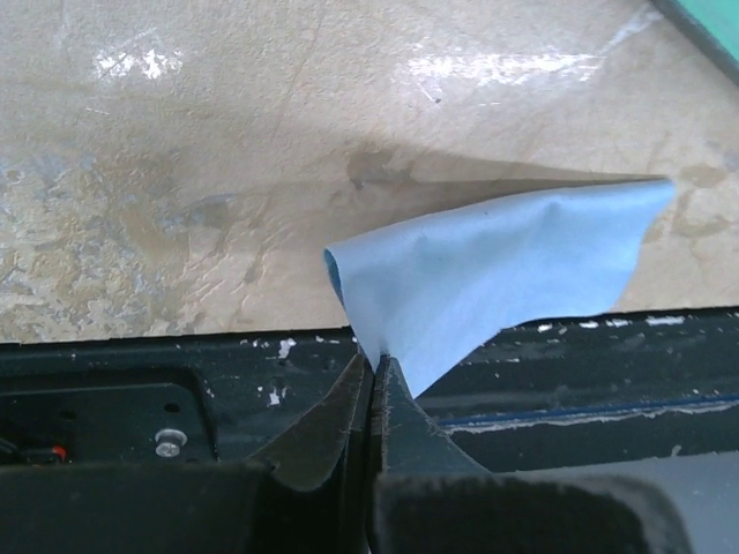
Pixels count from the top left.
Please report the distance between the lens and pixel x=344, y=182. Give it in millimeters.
165 mm
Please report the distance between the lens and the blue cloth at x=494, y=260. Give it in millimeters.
169 mm
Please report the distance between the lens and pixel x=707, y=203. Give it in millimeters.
180 mm
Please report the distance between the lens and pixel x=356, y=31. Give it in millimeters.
136 mm
